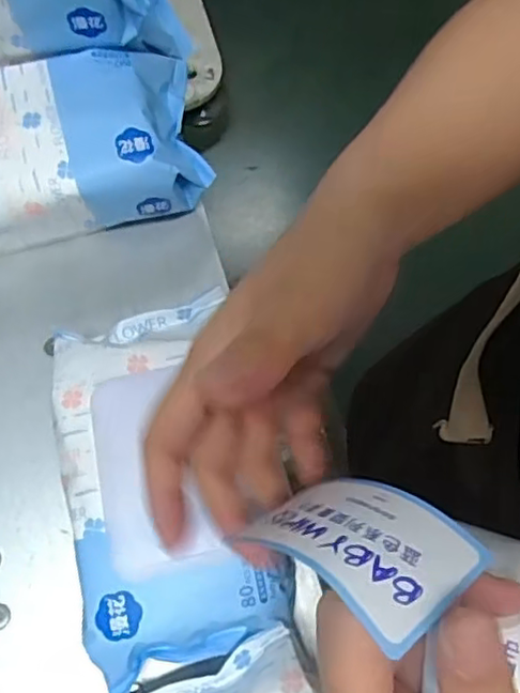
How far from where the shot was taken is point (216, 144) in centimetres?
156.7

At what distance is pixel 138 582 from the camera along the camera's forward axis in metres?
0.309

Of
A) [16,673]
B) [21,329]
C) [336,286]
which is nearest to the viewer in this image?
[336,286]

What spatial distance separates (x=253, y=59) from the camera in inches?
63.01

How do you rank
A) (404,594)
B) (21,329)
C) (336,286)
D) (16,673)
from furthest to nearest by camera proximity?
1. (21,329)
2. (16,673)
3. (336,286)
4. (404,594)

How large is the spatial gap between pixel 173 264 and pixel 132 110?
0.321 ft

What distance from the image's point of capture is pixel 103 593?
31.0cm

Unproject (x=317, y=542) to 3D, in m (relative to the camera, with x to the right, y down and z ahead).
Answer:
(0.018, 0.058, 0.197)

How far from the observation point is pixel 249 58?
5.237ft

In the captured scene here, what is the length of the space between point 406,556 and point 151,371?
181 mm

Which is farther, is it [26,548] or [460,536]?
[26,548]

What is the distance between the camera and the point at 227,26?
1.679 metres

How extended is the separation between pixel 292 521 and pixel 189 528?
0.057 metres

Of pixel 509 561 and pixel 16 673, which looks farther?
pixel 16 673

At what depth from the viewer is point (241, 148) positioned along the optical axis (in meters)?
1.556

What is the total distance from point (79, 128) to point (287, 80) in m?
1.391

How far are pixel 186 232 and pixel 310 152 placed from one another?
4.088 ft

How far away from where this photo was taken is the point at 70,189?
37.7 cm

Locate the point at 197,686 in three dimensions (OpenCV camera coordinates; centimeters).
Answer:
(-2.9, 16.2, 32.3)

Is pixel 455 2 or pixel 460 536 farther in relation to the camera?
pixel 455 2

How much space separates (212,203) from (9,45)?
111.6 centimetres

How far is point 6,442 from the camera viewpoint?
39.1 centimetres

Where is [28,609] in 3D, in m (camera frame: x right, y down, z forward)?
(-0.124, 0.141, 0.373)
